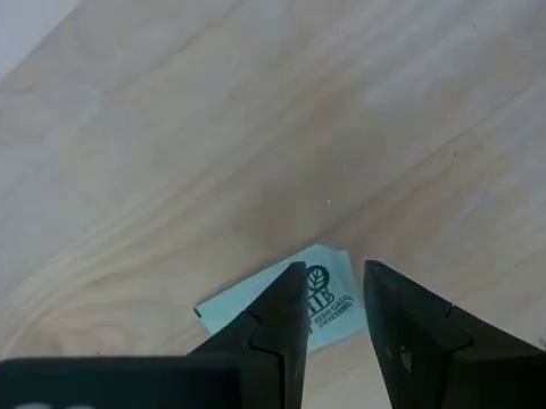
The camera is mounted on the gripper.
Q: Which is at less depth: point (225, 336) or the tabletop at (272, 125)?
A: It looks like point (225, 336) is nearer.
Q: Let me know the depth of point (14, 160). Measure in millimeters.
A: 115 millimeters, roughly.
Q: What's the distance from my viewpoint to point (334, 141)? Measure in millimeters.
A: It's 103 millimeters away.
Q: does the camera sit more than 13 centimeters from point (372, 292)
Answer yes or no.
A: No.
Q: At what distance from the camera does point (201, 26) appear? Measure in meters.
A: It's roughly 0.099 meters from the lens.
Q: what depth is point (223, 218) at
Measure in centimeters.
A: Point (223, 218) sits about 11.3 centimeters away.
